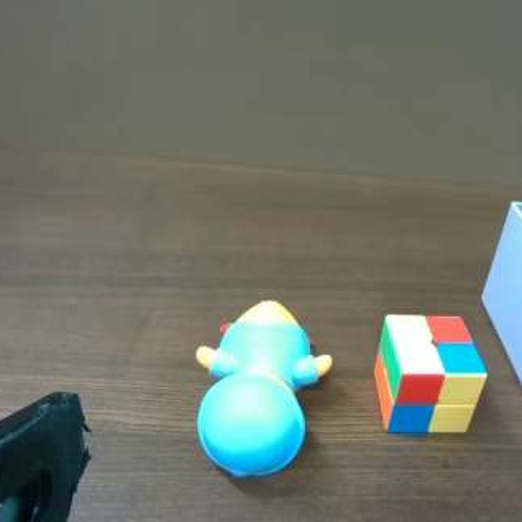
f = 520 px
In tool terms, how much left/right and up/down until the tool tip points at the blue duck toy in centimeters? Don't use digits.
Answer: Four centimetres to the left, twelve centimetres down.
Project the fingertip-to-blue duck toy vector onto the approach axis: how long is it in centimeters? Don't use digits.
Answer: Eleven centimetres.
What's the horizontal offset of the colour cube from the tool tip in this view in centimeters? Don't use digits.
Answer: Five centimetres to the right.
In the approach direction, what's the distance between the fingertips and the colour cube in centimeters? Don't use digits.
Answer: Fifteen centimetres.
